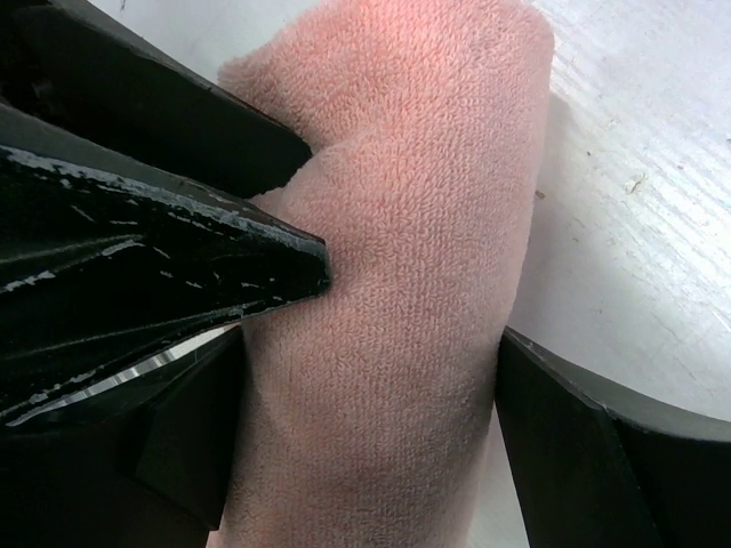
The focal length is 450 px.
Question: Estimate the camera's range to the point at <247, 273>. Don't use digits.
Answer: Three inches.

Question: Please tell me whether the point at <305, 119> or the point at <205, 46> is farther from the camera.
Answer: The point at <205, 46>.

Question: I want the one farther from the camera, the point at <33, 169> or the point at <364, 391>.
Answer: The point at <364, 391>.

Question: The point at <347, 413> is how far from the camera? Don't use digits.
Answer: Four inches.

